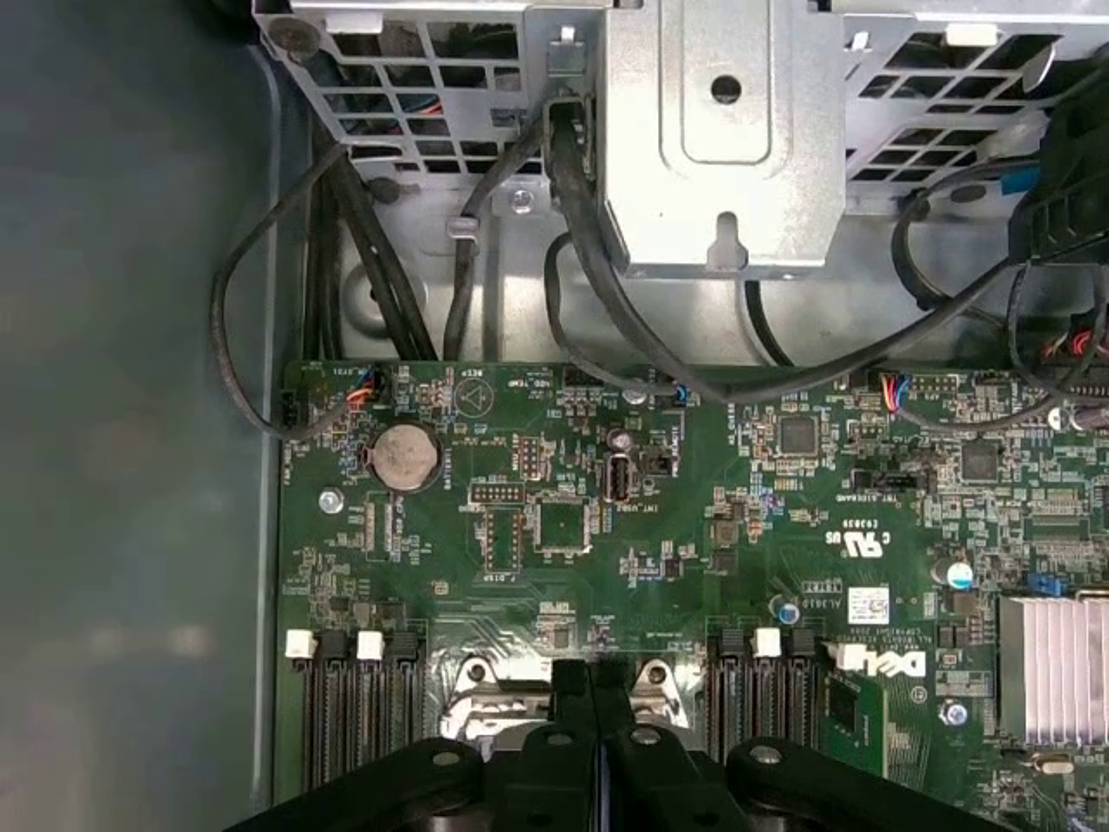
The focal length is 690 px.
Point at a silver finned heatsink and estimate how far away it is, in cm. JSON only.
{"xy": [1052, 637], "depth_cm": 20.4}
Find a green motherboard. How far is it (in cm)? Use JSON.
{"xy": [799, 564], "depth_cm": 21.5}
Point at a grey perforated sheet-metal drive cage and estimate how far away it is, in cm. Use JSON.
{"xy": [765, 130], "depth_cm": 13.7}
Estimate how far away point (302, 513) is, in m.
0.21
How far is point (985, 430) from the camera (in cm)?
21.3
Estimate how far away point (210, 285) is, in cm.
17.5
